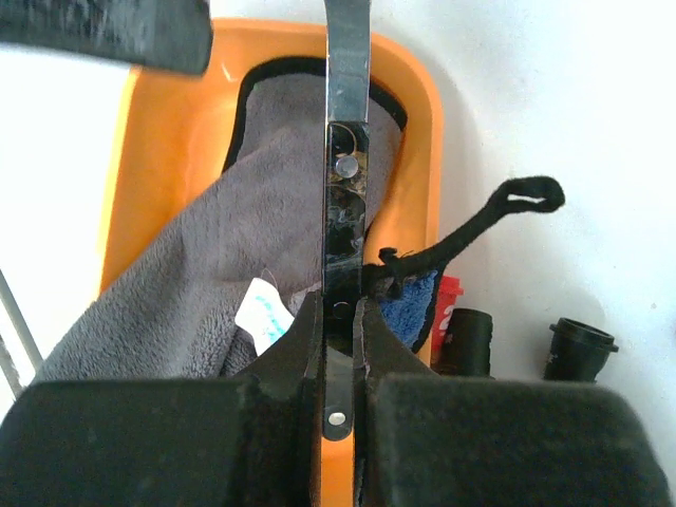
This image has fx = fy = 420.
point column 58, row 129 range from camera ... 273 mm
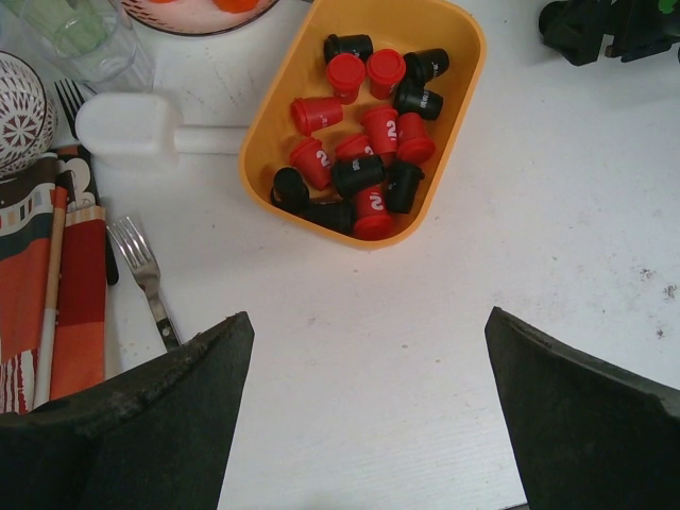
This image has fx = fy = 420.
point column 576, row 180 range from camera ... 407 mm
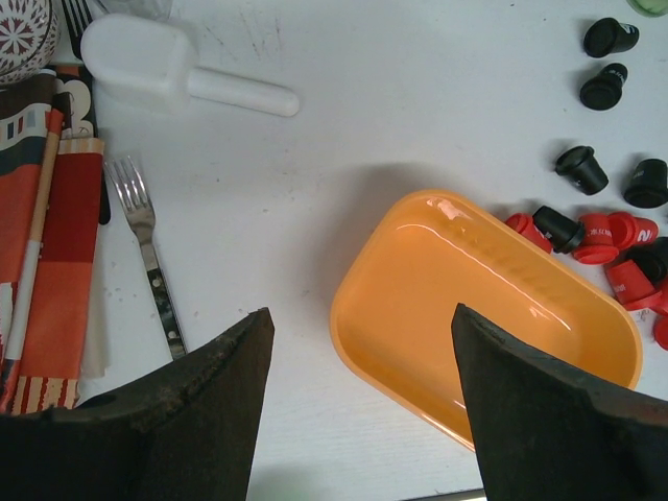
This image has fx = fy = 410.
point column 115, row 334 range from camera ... 349 mm
